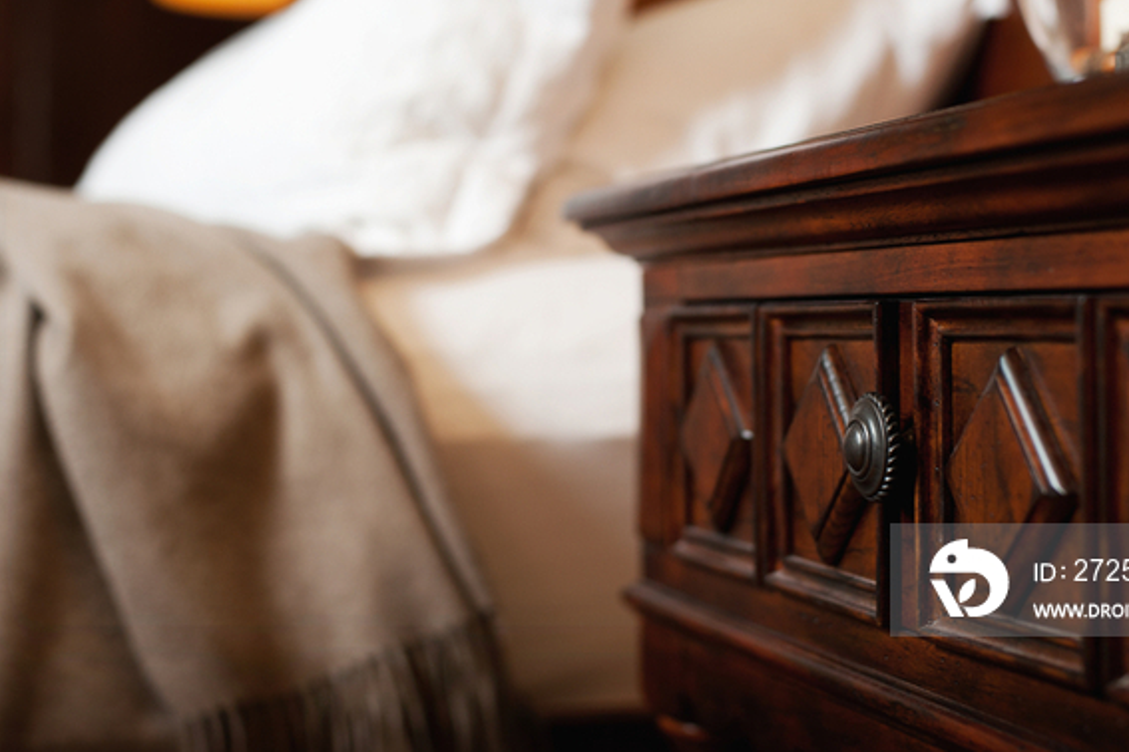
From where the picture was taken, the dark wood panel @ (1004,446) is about twenty-seven inches away.
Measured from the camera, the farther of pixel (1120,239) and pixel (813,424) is pixel (813,424).
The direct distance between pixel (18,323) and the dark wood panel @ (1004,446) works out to twenty-eight inches.
